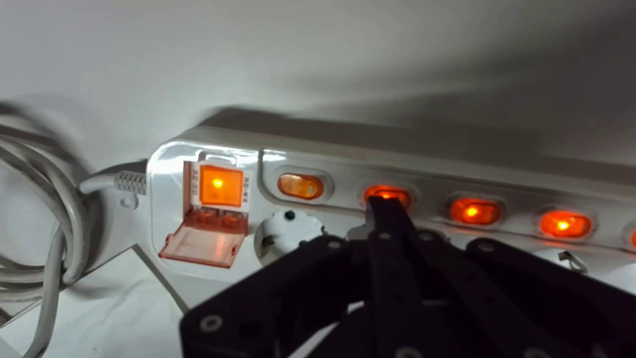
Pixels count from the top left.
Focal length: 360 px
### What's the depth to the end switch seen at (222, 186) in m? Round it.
~0.18 m

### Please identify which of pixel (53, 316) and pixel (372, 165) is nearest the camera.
Pixel (372, 165)

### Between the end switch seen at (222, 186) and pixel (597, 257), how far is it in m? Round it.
~0.18 m

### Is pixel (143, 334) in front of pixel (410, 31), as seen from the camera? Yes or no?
No

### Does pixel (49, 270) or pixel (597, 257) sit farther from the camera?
Pixel (49, 270)

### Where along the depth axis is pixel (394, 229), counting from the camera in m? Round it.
~0.14 m

